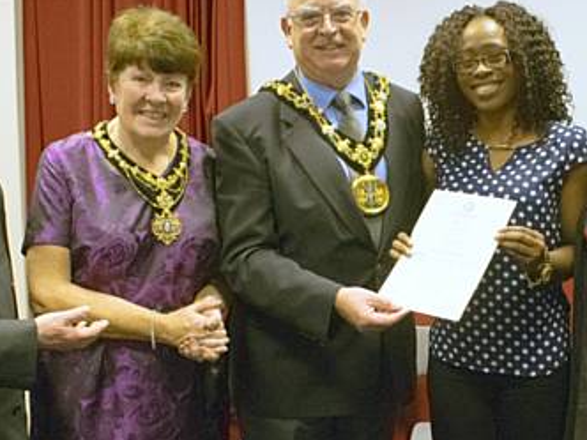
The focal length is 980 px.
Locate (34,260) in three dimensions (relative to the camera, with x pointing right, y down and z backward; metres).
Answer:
(-0.57, 0.09, -2.25)

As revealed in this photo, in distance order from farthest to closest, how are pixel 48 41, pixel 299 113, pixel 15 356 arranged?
pixel 48 41 → pixel 299 113 → pixel 15 356

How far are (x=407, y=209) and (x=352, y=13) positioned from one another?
1.56ft

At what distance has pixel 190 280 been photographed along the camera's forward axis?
2294mm

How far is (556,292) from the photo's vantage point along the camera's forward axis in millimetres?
2325

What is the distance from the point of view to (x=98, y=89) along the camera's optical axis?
13.6 feet

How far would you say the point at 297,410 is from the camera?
227 centimetres

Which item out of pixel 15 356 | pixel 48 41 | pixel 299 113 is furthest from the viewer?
pixel 48 41

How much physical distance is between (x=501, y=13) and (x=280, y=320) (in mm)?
905

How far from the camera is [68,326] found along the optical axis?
2.03 m

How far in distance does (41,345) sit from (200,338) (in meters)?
0.34

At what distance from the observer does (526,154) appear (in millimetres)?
2323

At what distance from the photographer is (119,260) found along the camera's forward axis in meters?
2.23

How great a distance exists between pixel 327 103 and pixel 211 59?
178 centimetres

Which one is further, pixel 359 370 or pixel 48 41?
pixel 48 41

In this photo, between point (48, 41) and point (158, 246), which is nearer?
point (158, 246)

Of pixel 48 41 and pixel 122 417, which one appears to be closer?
pixel 122 417

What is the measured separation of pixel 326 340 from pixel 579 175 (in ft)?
2.43

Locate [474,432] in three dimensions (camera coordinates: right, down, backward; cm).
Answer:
(44, 51, -232)

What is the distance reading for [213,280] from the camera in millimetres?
2365

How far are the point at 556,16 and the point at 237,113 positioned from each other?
1904 mm

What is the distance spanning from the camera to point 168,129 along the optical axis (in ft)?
7.48

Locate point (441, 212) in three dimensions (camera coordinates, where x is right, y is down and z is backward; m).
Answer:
(0.34, -0.02, -2.22)
